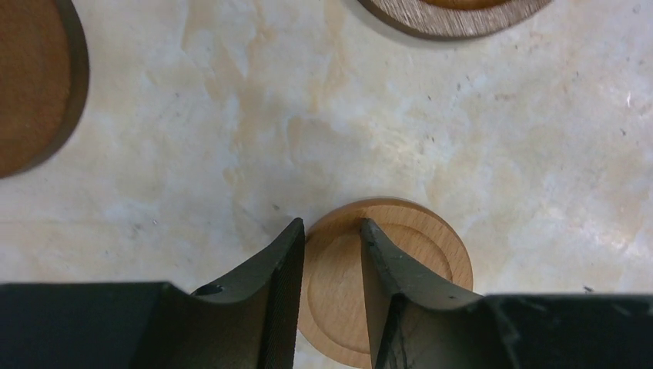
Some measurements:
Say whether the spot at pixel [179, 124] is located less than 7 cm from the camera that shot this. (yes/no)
No
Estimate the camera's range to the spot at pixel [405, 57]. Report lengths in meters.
Depth: 0.142 m.
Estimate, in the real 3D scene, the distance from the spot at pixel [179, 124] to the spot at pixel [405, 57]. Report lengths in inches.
Straight line: 4.0 in.
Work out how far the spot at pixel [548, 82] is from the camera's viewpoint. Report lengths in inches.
About 5.8 in from the camera.
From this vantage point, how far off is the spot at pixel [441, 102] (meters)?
I'd say 0.147 m.
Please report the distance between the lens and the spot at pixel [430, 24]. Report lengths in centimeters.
The spot at pixel [430, 24] sits about 13.1 cm away.
